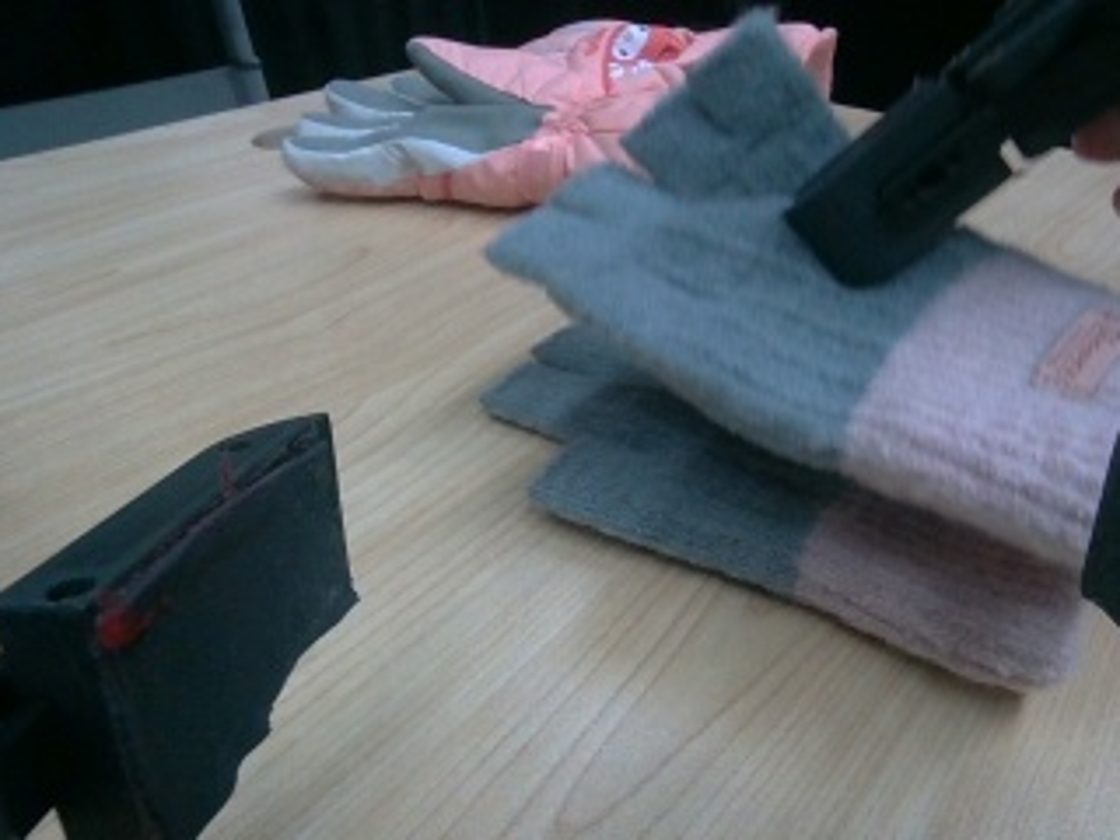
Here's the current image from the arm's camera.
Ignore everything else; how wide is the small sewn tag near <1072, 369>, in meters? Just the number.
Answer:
0.010
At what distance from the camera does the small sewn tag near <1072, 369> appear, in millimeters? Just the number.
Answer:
142
